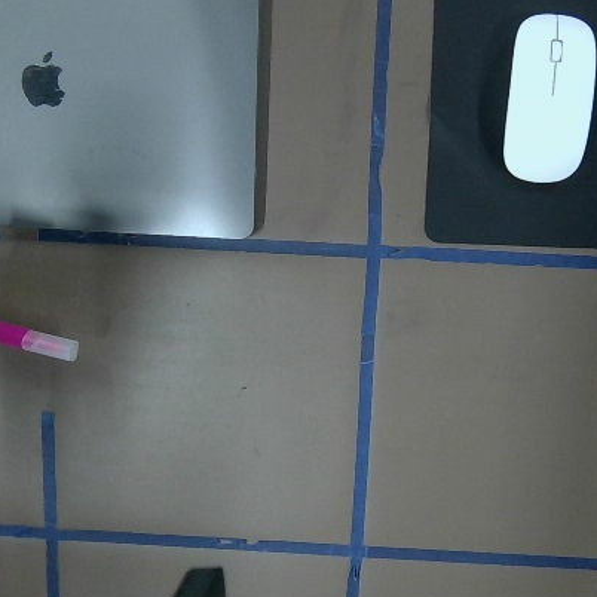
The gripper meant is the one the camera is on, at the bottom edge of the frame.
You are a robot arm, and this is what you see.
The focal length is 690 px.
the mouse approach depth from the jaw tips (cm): 34
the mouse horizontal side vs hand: right
